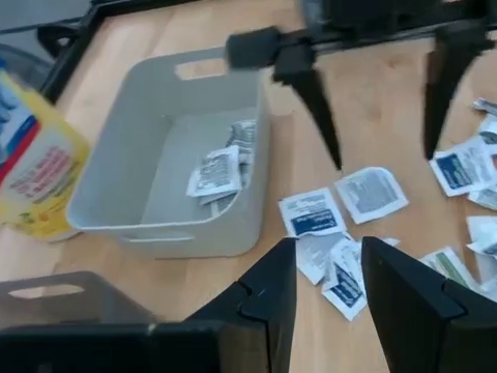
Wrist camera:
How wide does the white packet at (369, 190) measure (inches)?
2.0 inches
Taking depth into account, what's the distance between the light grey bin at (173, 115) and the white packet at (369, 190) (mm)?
243 millimeters
